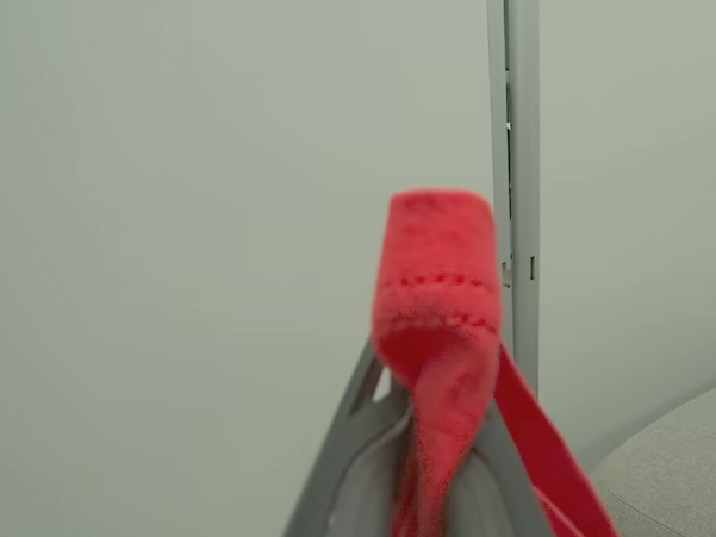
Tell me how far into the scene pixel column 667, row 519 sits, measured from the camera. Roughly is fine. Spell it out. Five hundred four millimetres.
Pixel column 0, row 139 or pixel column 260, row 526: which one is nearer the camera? Pixel column 0, row 139.
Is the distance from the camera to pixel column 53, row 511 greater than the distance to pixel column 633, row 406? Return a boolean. False
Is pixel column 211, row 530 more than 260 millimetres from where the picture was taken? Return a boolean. True
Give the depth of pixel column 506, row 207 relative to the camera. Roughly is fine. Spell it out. Seven hundred seventy-seven millimetres.
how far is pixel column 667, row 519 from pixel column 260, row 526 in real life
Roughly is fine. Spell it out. Four hundred forty-one millimetres.
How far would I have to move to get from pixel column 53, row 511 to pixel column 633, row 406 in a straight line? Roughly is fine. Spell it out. Nine hundred twenty-two millimetres.
